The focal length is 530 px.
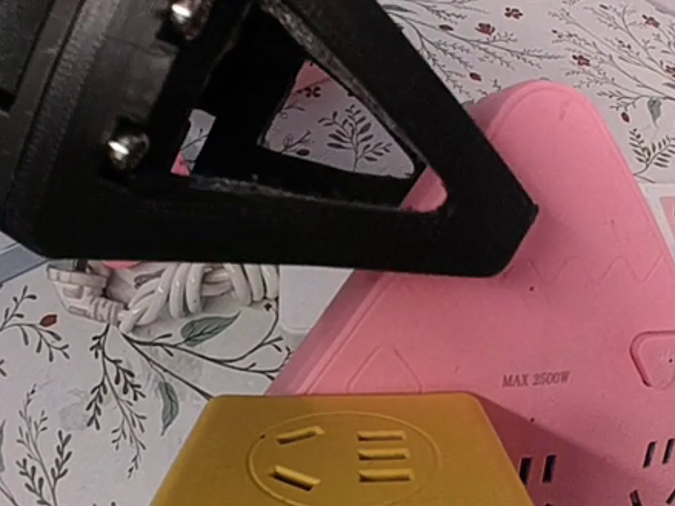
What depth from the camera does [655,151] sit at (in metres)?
0.315

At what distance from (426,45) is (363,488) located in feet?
1.180

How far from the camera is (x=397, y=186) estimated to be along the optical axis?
0.148m

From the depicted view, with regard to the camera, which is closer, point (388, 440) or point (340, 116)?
point (388, 440)

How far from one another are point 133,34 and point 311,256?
0.139 ft

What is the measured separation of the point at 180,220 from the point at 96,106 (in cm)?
2.1

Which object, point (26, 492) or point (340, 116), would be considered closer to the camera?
point (26, 492)

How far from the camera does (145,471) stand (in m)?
0.224

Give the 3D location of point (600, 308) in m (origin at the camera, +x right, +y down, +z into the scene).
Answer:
(0.060, 0.012, 0.108)

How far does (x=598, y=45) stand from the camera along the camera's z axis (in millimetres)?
374

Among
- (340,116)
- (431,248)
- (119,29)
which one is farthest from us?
(340,116)

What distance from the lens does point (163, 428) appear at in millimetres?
235

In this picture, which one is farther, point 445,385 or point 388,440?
point 445,385

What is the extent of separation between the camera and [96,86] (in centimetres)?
6.2

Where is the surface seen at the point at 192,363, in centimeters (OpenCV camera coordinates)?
(-7.2, 5.5, 25.2)

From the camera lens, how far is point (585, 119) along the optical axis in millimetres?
103

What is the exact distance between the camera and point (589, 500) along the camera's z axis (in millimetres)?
115

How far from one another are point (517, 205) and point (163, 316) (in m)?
0.222

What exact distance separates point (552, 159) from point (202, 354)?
201 mm

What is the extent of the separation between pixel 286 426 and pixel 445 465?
0.098 feet

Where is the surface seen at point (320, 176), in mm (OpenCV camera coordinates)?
(-5, -22, 150)

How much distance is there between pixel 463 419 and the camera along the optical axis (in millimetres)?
95

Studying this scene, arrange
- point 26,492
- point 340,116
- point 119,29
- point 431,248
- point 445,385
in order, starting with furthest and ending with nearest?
point 340,116
point 26,492
point 445,385
point 431,248
point 119,29
